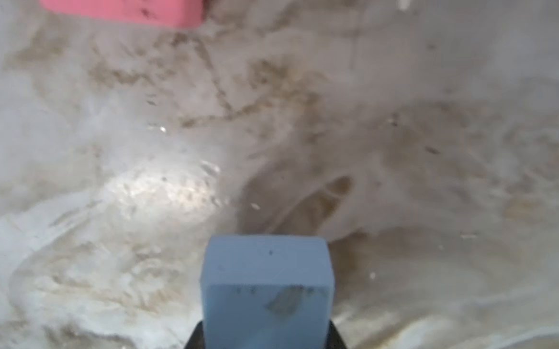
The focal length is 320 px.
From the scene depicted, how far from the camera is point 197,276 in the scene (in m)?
0.10

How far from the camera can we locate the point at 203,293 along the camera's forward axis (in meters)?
0.07

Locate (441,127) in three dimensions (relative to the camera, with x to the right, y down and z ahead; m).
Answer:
(0.039, -0.011, 0.079)

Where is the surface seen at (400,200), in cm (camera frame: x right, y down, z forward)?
(3.2, 0.6, 8.8)

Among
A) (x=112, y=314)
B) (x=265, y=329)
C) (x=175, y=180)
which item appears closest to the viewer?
(x=265, y=329)

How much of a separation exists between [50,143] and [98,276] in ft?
0.14

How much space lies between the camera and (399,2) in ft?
0.22

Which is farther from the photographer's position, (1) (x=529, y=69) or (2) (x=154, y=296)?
(2) (x=154, y=296)

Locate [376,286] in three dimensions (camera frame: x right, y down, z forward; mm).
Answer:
(29, 31, 100)

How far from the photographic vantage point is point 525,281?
97 mm

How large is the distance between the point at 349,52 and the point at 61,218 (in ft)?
0.30

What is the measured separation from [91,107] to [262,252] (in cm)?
5.6

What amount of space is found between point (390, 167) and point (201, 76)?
52 millimetres

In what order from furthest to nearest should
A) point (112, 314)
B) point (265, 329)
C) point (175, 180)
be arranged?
point (112, 314) > point (175, 180) > point (265, 329)

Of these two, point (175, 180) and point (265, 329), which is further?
point (175, 180)

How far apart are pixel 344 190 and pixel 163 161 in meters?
0.05

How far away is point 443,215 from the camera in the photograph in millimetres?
89

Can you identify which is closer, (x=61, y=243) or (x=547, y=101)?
(x=547, y=101)

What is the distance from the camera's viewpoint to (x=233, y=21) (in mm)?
71

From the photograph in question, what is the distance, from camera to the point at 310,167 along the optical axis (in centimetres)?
8.5

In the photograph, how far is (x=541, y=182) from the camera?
84 millimetres

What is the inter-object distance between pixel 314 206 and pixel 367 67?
37mm

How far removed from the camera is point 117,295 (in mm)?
107
